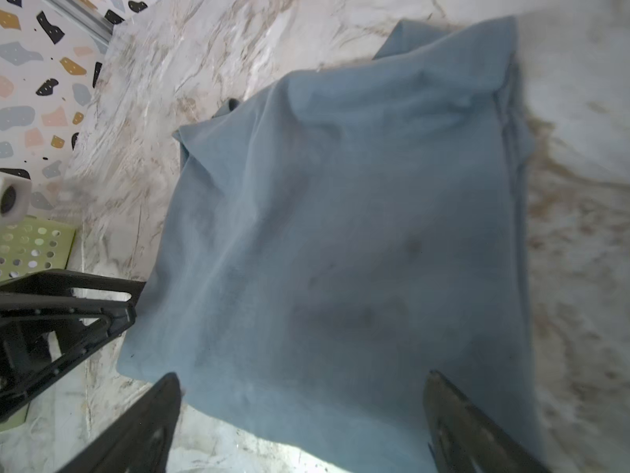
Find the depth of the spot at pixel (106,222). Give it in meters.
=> 0.346
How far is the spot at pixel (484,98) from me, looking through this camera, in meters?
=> 0.126
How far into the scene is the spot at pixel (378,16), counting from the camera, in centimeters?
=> 18.9
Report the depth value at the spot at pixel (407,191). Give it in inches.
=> 5.2
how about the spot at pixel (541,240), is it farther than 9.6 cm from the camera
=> yes
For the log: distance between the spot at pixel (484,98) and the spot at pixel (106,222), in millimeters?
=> 424
